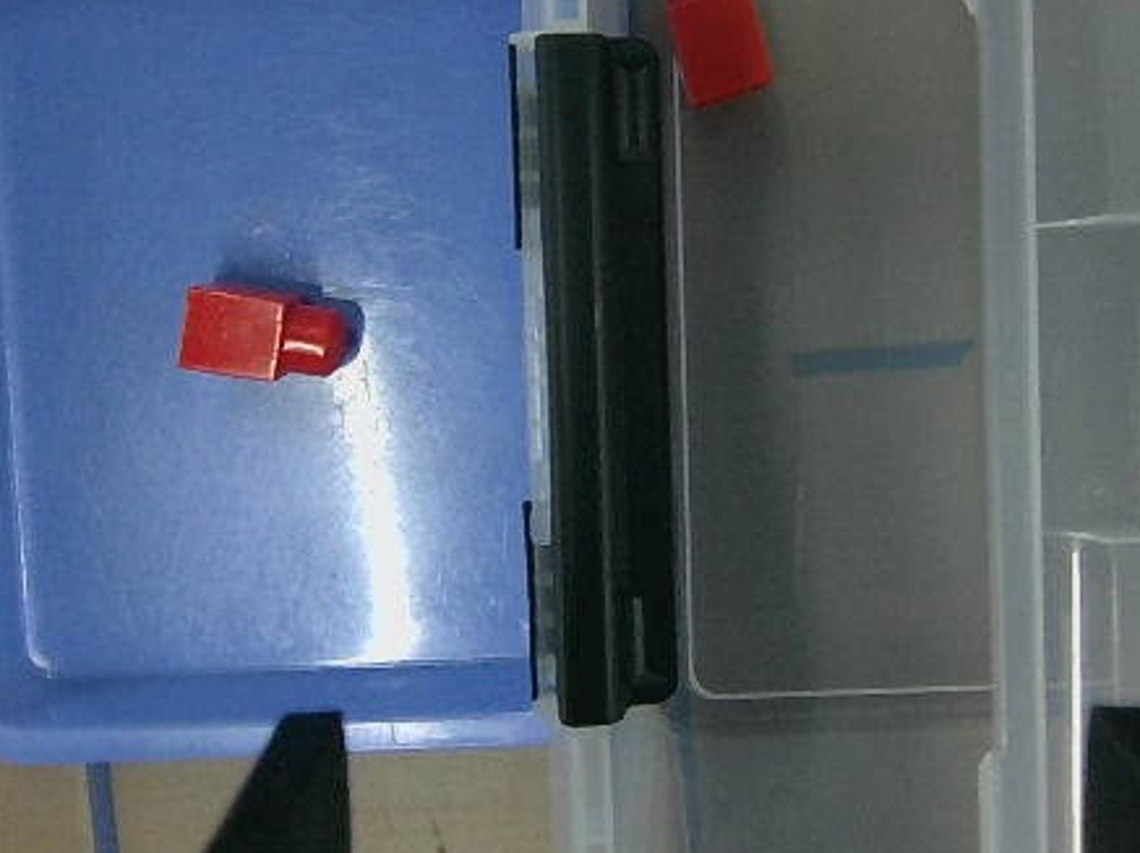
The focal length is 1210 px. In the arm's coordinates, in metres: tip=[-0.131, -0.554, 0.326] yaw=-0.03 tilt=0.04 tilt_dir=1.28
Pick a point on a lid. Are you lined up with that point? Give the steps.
Lid: at (163, 87)
Spot straight below the gripper: (671, 462)
Error right in the image ~ -0.192 m
Error up in the image ~ 0.117 m
Image right, in the arm's axes = (cos(yaw), sin(yaw)) = (cos(-0.03), sin(-0.03)) = (1.000, -0.030)
Image up, in the arm's axes = (-sin(yaw), cos(yaw)) = (0.030, 1.000)
Move = error right * image right + error up * image up = -0.192 * (1.000, -0.030) + 0.117 * (0.030, 1.000) = (-0.188, 0.123) m
Target = tip + move = (-0.131, -0.554) + (-0.188, 0.123) = (-0.319, -0.431) m
Distance to move = sqrt((-0.188)**2 + 0.123**2) = 0.225 m
Lined up (within 0.02 m)? 0.225 >= 0.02, so no
